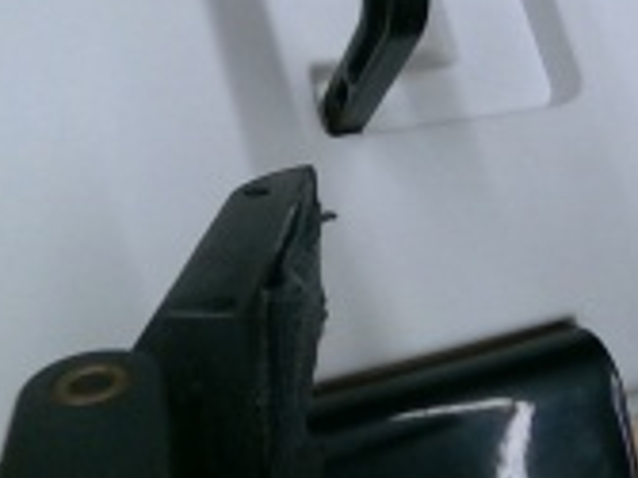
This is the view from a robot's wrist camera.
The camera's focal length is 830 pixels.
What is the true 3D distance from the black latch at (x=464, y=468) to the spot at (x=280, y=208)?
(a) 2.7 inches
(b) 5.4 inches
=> (a)
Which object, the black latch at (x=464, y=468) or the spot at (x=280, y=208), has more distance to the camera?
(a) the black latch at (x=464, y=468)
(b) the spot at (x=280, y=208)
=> (a)
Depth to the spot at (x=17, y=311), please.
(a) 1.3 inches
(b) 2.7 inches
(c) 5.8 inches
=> (c)
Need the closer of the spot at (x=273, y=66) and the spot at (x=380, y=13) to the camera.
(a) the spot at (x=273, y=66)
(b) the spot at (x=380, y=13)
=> (b)
